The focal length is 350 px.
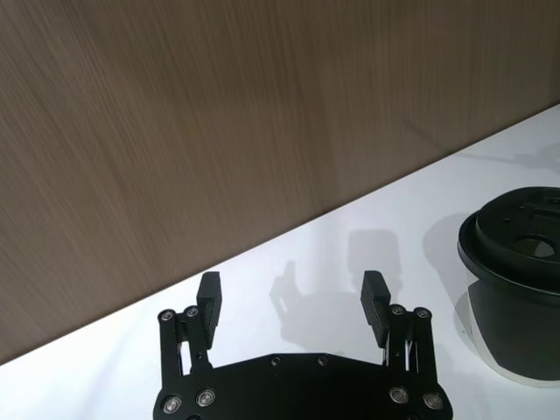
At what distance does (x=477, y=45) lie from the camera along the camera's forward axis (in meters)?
0.47

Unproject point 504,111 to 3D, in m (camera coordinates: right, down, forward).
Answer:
(0.364, -0.162, 0.550)

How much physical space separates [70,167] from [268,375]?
0.884 ft

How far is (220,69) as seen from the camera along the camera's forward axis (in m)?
0.33

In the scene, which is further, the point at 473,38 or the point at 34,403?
the point at 473,38

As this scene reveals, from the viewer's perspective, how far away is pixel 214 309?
6.44 inches

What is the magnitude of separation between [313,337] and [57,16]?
324 millimetres

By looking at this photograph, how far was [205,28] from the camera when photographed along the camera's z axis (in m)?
0.31

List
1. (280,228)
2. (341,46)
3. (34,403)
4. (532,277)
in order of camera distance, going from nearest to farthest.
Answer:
(532,277) → (34,403) → (341,46) → (280,228)

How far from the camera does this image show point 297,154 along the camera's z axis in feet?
1.32

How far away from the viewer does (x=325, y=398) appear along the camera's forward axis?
0.369 feet

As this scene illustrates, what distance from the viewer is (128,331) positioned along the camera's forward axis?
13.53 inches

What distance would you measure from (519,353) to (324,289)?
165 millimetres

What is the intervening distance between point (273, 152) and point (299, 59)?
101 mm

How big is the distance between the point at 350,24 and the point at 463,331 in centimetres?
32.1

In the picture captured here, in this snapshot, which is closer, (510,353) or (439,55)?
(510,353)

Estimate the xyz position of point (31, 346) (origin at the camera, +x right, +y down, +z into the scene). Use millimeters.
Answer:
(-251, 137, 344)

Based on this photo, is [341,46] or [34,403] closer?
[34,403]

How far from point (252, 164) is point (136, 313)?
202 millimetres

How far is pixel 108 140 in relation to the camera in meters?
0.31

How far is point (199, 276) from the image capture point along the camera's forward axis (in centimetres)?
39.6

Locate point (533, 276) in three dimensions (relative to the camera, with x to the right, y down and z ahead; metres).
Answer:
(0.128, 0.033, 0.172)

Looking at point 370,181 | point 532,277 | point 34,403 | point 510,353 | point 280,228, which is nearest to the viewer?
point 532,277
